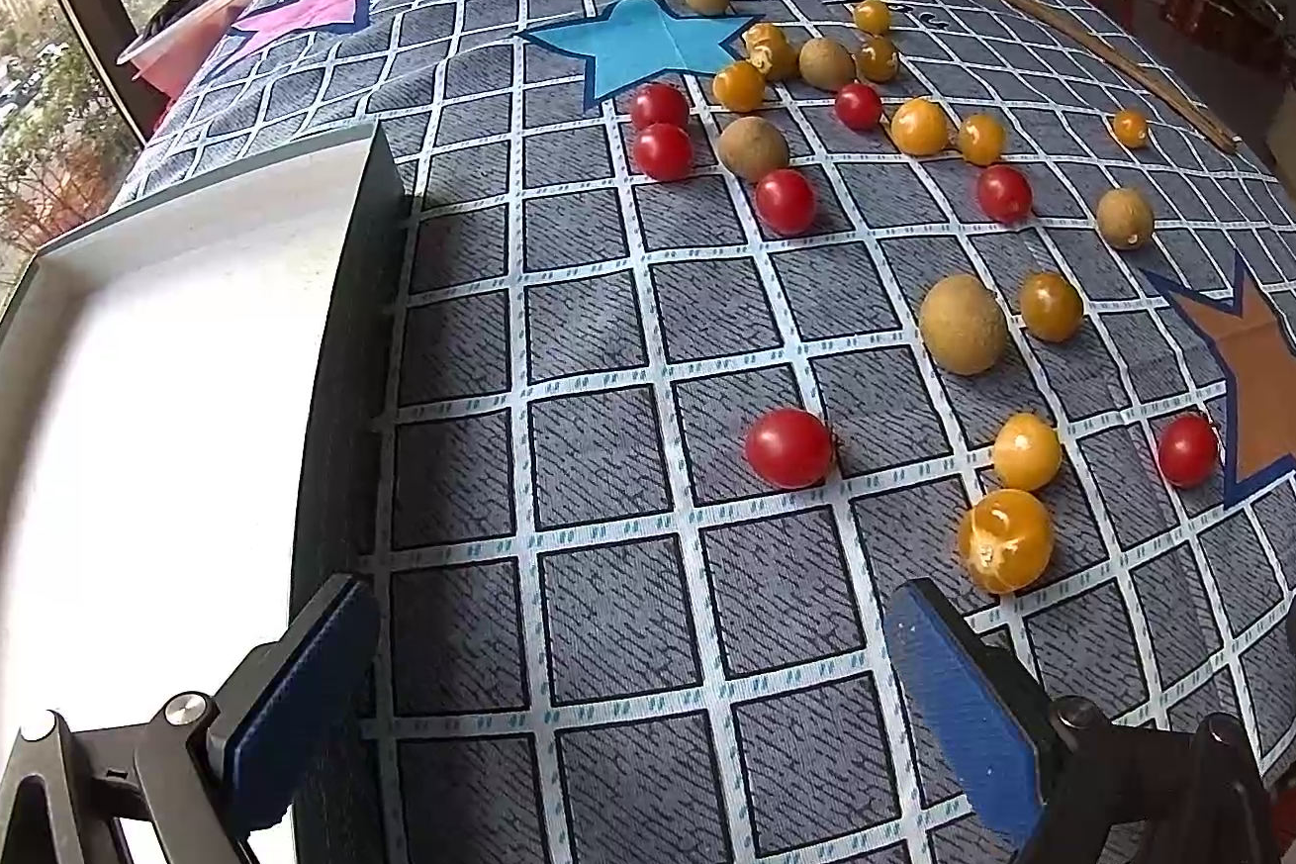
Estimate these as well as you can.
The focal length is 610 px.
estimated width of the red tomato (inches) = 0.9
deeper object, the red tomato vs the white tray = white tray
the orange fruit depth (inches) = 4.6
